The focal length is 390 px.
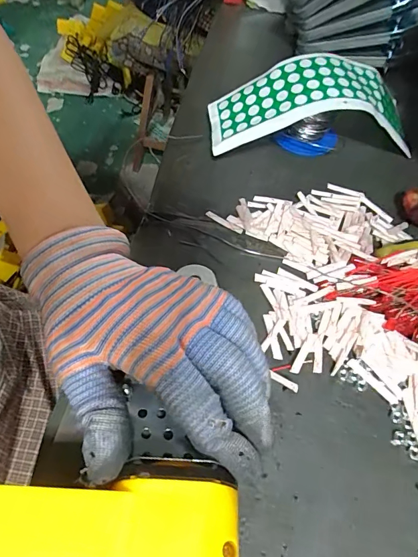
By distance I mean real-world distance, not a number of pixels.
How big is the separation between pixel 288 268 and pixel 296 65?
0.18m

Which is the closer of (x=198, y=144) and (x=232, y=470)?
(x=232, y=470)

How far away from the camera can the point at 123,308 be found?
0.19m

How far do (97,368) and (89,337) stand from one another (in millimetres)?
17

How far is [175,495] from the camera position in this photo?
0.529ft

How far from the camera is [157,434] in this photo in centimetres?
19.5

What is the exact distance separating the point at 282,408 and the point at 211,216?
0.511 ft

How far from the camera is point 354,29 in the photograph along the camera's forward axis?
41.3 centimetres

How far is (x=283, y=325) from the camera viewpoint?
0.838 feet

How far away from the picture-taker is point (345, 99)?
0.30 meters

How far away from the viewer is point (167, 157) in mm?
343

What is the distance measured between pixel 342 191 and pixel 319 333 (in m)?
0.14

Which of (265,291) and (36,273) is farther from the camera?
(265,291)

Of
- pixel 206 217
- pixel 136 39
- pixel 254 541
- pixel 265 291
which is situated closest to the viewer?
pixel 254 541

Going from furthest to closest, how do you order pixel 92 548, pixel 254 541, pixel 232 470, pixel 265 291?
pixel 265 291 → pixel 254 541 → pixel 232 470 → pixel 92 548

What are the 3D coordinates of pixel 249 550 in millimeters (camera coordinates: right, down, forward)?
(20, 135, 194)

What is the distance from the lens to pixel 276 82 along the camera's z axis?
0.32 meters

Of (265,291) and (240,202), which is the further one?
(240,202)

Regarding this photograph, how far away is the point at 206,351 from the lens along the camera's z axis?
0.627ft

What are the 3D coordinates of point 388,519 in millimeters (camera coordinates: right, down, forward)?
(95, 127, 207)

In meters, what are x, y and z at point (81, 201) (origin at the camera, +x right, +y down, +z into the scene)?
(-0.079, -0.048, 0.237)

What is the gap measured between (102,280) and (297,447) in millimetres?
145

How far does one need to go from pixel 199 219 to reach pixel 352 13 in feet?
0.98
